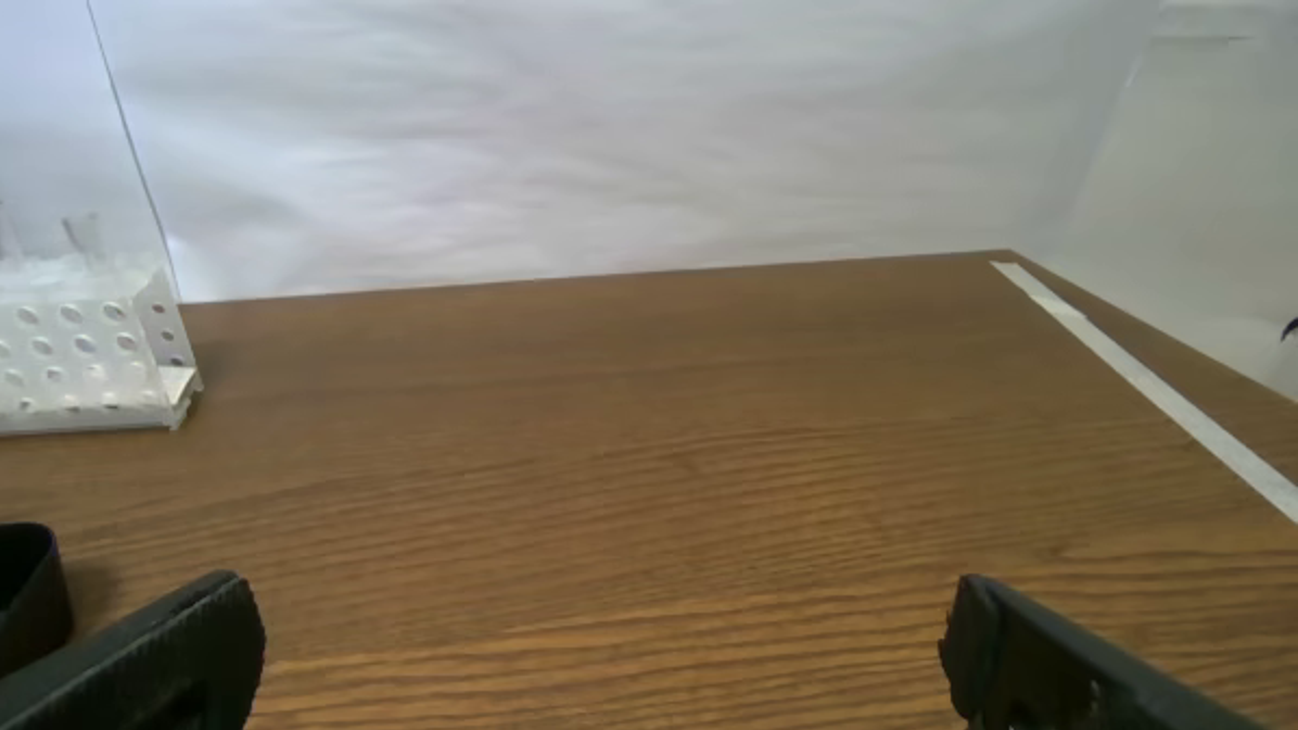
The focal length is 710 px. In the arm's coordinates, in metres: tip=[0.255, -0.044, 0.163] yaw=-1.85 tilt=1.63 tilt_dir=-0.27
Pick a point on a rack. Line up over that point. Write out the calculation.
Rack: at (46, 350)
Going straight down, the gripper lands: below the picture
Gap right in the picture ~ -0.336 m
Gap up in the picture ~ 0.267 m
Picture right, in the arm's axes = (cos(yaw), sin(yaw)) = (cos(-1.85), sin(-1.85)) = (-0.276, -0.961)
Picture up, in the arm's axes = (-sin(yaw), cos(yaw)) = (0.961, -0.276)
Move = gap right * picture right + gap up * picture up = -0.336 * (-0.276, -0.961) + 0.267 * (0.961, -0.276) = (0.349, 0.249) m
Target = tip + move = (0.255, -0.044) + (0.349, 0.249) = (0.604, 0.205) m
Length of the move = sqrt(0.349**2 + 0.249**2) = 0.429 m
Lined up before the move (within 0.02 m)? 0.429 >= 0.02, so no
